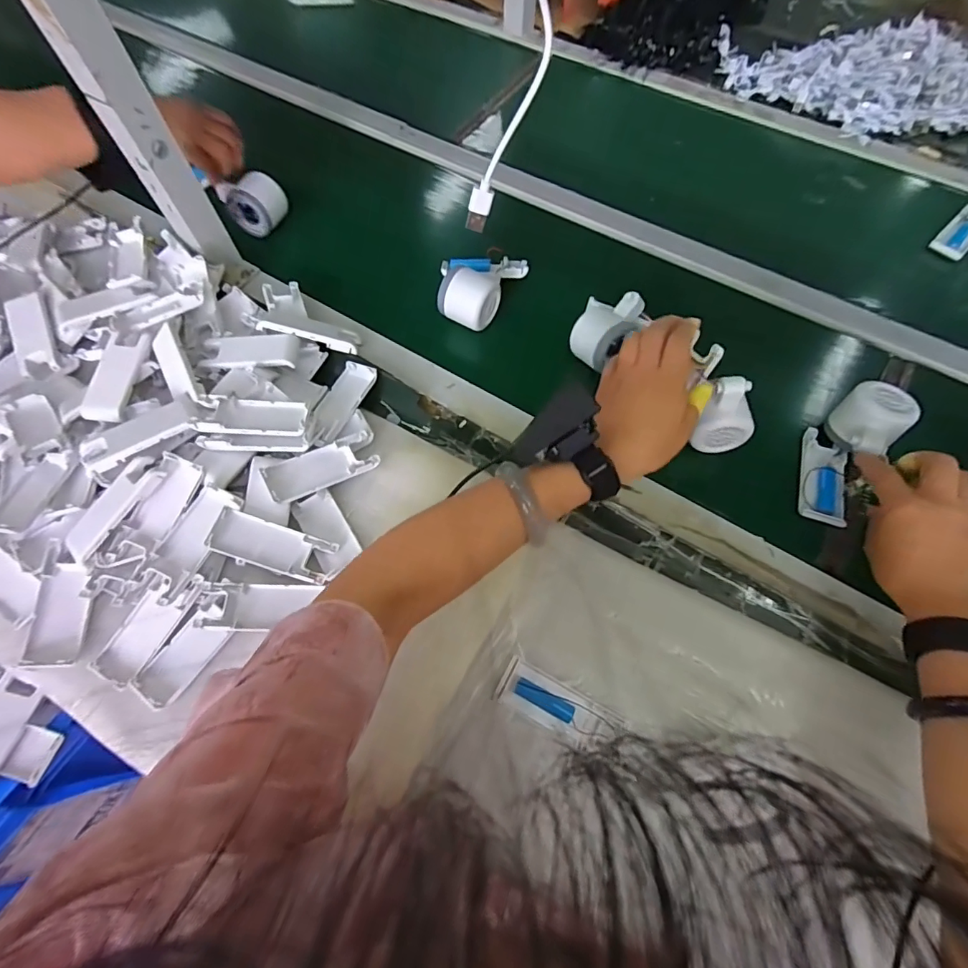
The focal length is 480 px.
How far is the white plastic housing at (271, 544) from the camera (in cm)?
42.6
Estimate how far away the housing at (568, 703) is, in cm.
38.4
